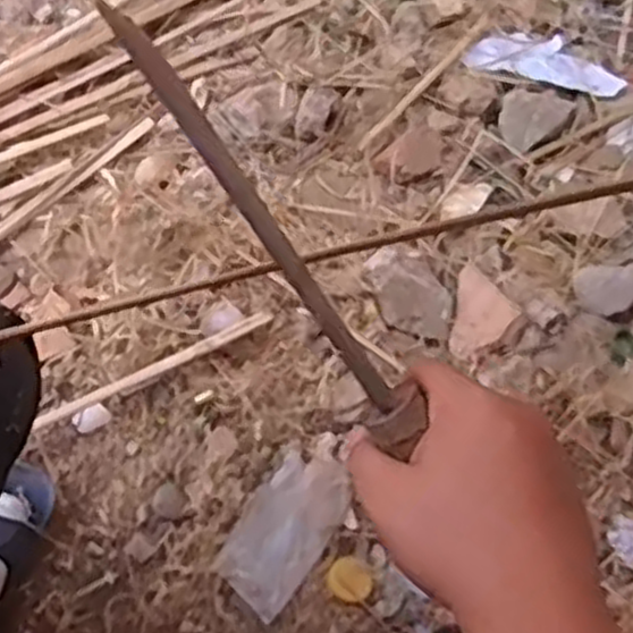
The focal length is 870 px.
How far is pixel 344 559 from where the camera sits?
804mm

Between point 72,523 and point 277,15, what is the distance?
0.634 meters

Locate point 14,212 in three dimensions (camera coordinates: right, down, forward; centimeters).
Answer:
(-32.1, -11.0, 90.0)

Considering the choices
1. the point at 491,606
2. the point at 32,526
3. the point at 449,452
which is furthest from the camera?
the point at 32,526

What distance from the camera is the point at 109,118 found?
0.952 meters

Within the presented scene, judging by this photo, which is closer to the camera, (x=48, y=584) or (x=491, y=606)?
(x=491, y=606)

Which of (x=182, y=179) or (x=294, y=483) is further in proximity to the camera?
(x=182, y=179)

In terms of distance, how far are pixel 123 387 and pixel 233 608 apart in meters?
0.223

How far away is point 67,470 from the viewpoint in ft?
2.660

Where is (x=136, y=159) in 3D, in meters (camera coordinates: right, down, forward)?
(-0.198, -0.173, 0.940)

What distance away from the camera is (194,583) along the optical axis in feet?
2.596

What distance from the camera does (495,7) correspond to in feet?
3.637

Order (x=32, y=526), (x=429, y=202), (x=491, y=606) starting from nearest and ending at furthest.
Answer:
(x=491, y=606), (x=32, y=526), (x=429, y=202)

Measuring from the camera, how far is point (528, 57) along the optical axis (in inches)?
41.59

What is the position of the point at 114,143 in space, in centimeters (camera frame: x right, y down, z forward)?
(-22.4, -19.1, 94.2)

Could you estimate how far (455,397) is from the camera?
1.272ft

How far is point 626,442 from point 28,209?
0.642 m

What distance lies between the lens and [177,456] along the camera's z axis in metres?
0.824

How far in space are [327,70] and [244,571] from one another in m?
0.569

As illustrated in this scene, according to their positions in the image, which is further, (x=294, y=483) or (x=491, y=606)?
(x=294, y=483)

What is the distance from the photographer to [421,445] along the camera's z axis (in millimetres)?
384

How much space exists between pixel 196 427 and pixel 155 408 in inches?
1.70

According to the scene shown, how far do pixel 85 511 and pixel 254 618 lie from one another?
180 millimetres
